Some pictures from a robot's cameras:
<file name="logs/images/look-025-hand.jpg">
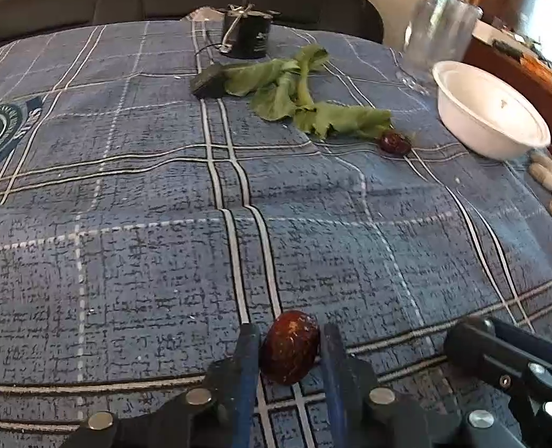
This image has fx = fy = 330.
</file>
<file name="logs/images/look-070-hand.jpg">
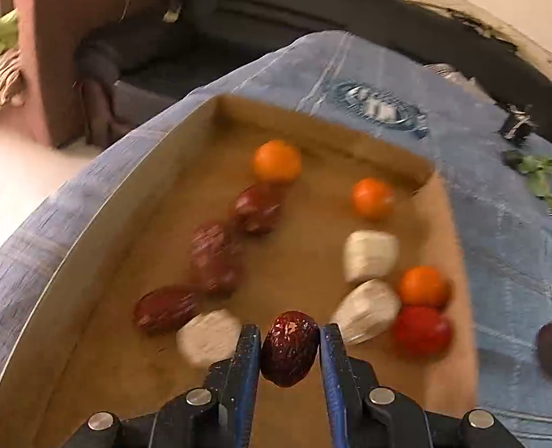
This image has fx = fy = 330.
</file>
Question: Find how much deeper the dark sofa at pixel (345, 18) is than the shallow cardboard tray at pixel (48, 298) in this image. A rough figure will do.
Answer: 40 inches

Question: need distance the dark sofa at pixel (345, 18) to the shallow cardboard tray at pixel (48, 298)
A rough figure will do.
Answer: 55 inches

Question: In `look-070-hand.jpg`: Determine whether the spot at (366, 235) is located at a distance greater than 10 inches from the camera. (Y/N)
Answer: N

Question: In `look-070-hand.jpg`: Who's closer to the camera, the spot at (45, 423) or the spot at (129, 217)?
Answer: the spot at (45, 423)

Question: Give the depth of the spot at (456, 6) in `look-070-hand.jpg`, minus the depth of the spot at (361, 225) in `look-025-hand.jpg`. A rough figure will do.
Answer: 35 inches

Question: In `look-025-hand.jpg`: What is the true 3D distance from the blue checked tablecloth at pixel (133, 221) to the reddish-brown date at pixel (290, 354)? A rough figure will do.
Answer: 4 inches

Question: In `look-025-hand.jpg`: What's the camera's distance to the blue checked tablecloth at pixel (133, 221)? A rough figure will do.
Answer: 5 inches

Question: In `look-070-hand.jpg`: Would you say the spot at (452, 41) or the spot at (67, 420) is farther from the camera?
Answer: the spot at (452, 41)

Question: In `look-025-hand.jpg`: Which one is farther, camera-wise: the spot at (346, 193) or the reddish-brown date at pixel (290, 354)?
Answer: the spot at (346, 193)

